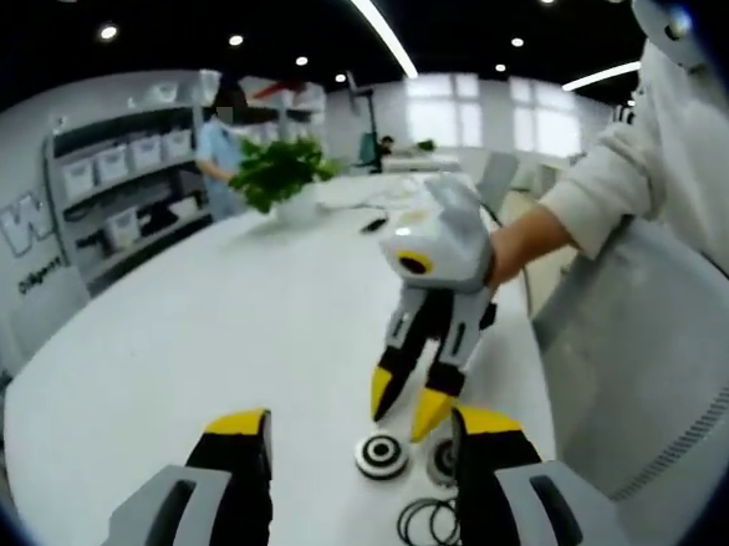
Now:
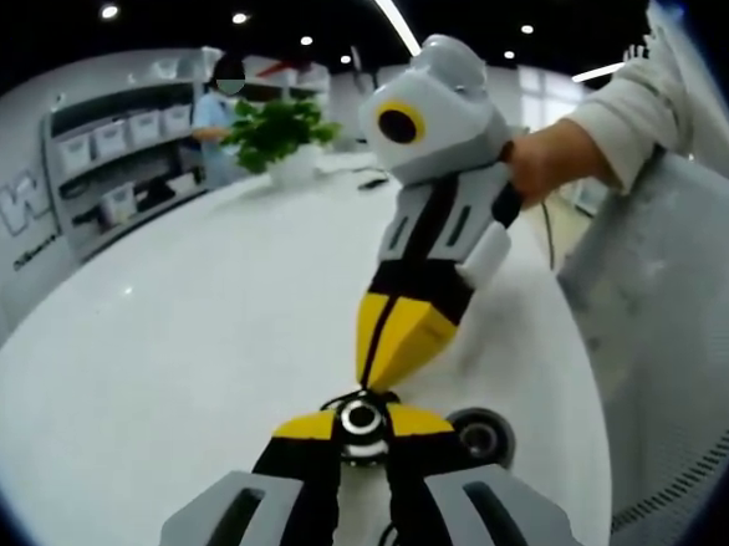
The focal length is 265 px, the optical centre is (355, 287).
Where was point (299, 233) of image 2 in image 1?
[313, 284]
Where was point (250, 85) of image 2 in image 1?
[249, 108]
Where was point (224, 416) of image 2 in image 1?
[280, 450]
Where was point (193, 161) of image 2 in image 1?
[194, 185]
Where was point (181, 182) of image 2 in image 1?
[183, 206]
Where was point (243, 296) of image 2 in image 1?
[275, 350]
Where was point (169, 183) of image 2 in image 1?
[172, 207]
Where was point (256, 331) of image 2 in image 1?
[293, 383]
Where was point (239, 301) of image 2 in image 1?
[272, 355]
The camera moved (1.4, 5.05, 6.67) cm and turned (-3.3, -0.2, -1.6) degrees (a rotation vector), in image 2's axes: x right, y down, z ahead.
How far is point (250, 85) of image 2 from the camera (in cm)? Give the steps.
Same point in image 1: (249, 108)
Lens distortion: too large to triangulate
Depth ≈ 221.7 cm
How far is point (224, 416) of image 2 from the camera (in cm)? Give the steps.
Same point in image 1: (280, 450)
Lens distortion: too large to triangulate
Depth ≈ 14.2 cm
